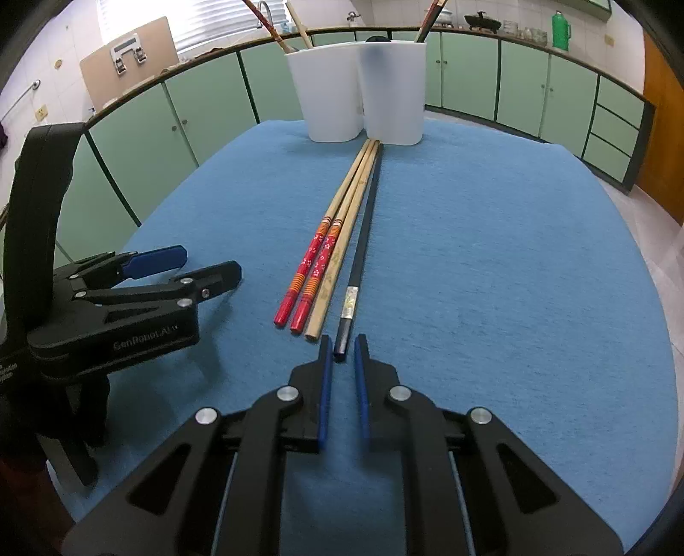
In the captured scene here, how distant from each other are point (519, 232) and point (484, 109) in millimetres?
2033

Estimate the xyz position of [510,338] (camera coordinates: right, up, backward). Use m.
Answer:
(0.089, -0.031, -0.118)

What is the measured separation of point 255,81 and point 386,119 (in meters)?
1.371

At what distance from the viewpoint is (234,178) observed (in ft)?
0.890

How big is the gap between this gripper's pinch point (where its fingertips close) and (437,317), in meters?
0.052

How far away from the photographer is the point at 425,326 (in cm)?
13.1

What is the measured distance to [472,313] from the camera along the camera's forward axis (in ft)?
0.430

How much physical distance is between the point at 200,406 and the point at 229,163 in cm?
30.5

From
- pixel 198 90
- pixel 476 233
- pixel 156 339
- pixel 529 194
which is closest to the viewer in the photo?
pixel 156 339

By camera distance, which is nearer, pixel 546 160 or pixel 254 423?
pixel 254 423

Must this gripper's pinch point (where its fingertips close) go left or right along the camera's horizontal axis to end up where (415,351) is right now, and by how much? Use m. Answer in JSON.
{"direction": "right", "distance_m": 0.034}

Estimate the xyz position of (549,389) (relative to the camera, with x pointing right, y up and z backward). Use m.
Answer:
(0.106, -0.056, -0.095)

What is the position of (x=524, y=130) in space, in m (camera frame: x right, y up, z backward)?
(1.315, 1.089, -1.336)

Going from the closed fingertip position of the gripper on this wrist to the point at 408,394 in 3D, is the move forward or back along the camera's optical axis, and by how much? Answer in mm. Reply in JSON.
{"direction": "back", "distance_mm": 55}

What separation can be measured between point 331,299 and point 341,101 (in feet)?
0.747

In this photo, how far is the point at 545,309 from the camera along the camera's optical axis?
12.3cm

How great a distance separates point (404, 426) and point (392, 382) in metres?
0.022

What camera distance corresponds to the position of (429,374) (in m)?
0.115

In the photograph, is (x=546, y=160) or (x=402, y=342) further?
(x=546, y=160)

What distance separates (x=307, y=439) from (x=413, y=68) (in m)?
0.288

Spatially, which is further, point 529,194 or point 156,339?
point 529,194

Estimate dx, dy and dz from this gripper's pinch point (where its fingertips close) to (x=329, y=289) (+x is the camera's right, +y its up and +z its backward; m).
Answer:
(-0.009, 0.031, -0.020)

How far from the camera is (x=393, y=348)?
126mm

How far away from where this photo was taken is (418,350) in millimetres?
124

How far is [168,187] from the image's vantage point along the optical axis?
43.02 inches

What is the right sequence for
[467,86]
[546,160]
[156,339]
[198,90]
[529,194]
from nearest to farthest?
[156,339] → [529,194] → [546,160] → [198,90] → [467,86]

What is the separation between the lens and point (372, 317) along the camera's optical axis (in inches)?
5.49
